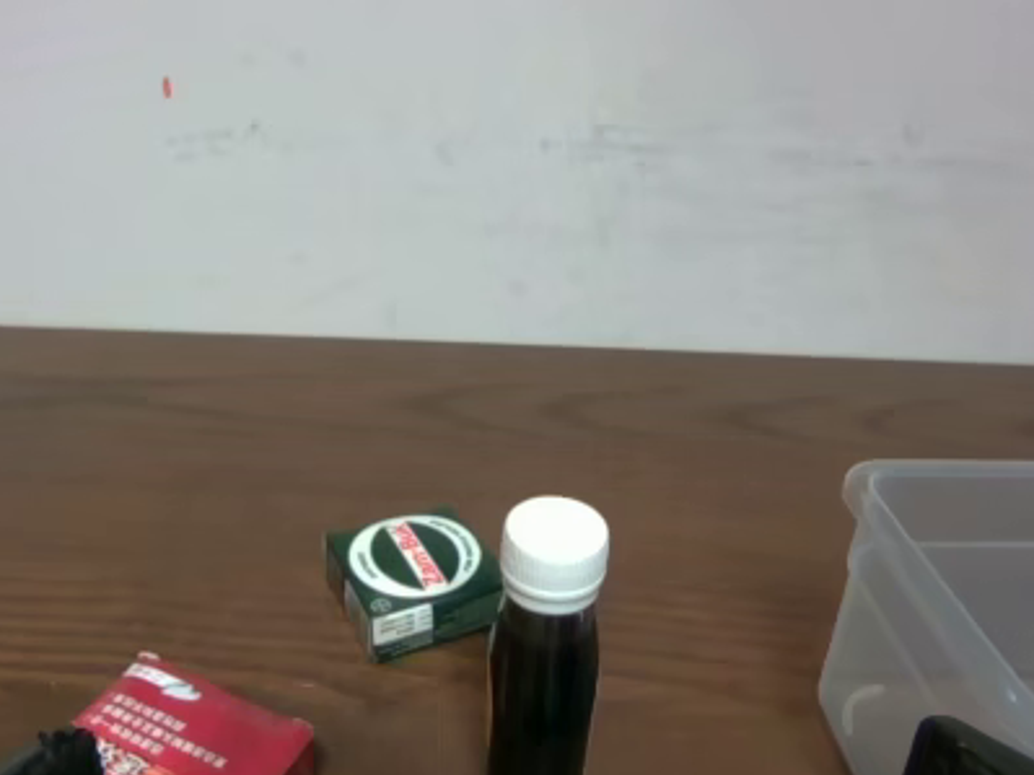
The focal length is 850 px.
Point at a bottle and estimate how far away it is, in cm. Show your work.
Location: (545, 649)
Edge pixels: (488, 664), (596, 673)
Span in the image = sqrt((596 - 488)^2 + (673 - 664)^2) = 108 px
Real span: about 3.2 cm
Depth = focal length * real span / span in the image = 850 * 3.2 / 108 = 25.2 cm
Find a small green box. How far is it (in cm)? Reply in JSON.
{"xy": [413, 571], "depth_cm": 34.9}
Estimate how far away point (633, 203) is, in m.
0.566
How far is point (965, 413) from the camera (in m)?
0.558
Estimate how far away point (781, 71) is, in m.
0.522
